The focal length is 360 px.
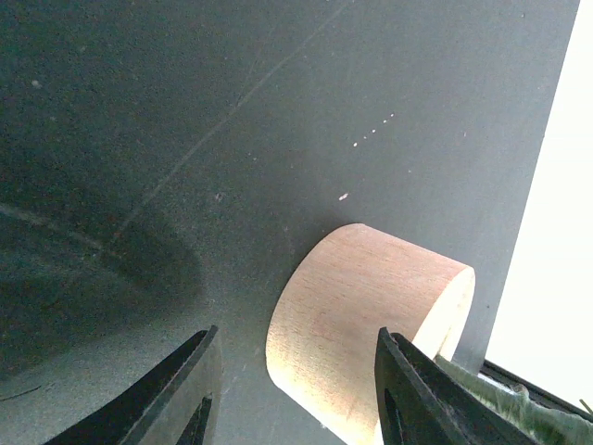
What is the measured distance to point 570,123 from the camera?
0.46 m

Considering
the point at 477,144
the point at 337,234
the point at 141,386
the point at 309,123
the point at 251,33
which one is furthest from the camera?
the point at 477,144

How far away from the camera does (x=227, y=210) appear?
4.02 inches

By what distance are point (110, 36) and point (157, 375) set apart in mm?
63

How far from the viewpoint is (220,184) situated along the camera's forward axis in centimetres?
9.7

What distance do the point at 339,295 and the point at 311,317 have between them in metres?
0.01

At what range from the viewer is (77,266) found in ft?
0.25

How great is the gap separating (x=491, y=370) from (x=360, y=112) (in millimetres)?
975

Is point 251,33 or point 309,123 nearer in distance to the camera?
point 251,33

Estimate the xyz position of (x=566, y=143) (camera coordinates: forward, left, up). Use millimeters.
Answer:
(473, -354, 108)

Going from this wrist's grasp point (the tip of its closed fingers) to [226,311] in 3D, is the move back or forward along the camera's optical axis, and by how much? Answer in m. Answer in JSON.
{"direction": "forward", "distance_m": 0.020}

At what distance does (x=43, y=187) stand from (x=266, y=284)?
0.07m

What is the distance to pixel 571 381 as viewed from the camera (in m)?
0.76

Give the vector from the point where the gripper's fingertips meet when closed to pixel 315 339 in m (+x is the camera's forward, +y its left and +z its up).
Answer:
(0.027, -0.005, -0.006)

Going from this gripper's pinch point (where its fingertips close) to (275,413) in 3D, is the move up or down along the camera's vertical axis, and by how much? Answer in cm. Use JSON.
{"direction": "down", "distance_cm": 5.1}

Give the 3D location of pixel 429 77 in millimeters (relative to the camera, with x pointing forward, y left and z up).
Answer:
(169, -62, 69)

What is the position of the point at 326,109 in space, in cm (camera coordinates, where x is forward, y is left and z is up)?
(12.0, -1.0, 3.8)

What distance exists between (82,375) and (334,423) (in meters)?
0.08

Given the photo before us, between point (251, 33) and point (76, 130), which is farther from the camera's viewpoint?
point (251, 33)

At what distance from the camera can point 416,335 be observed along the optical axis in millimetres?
109

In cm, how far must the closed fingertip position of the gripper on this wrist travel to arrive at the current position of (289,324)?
3.4

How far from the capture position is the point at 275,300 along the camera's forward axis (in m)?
0.13

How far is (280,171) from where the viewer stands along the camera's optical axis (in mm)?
113

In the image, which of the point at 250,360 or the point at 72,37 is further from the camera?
the point at 250,360

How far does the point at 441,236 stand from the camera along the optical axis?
10.33 inches

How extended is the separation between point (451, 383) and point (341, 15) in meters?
0.10

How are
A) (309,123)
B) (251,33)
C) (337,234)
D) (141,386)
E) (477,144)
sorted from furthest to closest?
(477,144) > (337,234) > (309,123) > (251,33) > (141,386)
